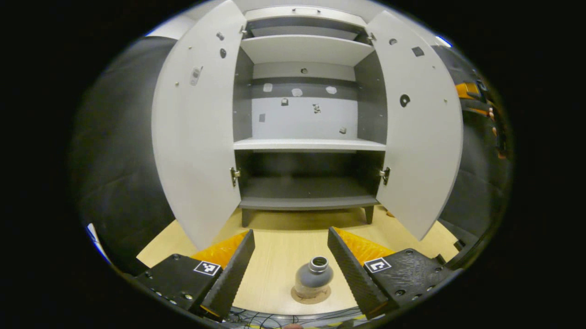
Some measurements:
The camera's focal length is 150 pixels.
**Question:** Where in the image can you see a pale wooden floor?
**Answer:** (283, 247)

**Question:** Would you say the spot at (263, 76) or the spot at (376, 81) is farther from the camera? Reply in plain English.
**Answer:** The spot at (263, 76), I'd say.

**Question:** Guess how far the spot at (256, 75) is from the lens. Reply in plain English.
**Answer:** 533 mm or so.

